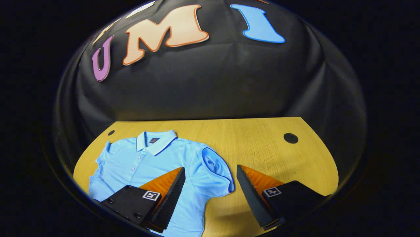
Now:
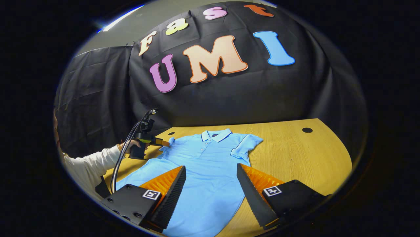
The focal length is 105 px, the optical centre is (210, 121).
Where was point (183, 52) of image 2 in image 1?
[127, 30]
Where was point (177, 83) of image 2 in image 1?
[110, 68]
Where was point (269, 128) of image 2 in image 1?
[233, 131]
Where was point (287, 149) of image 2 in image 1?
hidden
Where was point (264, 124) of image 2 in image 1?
[226, 122]
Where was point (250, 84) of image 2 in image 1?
[208, 61]
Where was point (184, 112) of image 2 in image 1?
[121, 105]
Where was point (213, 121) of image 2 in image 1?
[154, 115]
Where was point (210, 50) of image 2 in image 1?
[158, 22]
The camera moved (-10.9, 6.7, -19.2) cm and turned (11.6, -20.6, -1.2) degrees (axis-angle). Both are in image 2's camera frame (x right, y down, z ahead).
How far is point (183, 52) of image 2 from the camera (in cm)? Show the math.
In image 1: (127, 30)
Lens distortion: too large to triangulate
Depth by eye ≈ 55.1 cm
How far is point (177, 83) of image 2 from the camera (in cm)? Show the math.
In image 1: (110, 68)
Lens distortion: too large to triangulate
Depth by eye ≈ 65.8 cm
